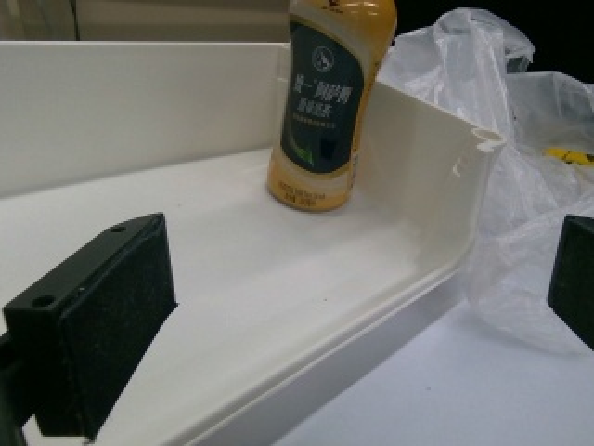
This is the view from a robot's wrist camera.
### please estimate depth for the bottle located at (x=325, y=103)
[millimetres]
~235 millimetres

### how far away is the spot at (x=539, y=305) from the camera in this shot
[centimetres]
~21.9 centimetres

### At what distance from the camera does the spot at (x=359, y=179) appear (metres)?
~0.299 metres

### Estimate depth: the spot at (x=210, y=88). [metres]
~0.288 metres

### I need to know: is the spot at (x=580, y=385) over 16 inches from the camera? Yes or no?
no

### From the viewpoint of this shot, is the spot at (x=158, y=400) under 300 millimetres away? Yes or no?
yes

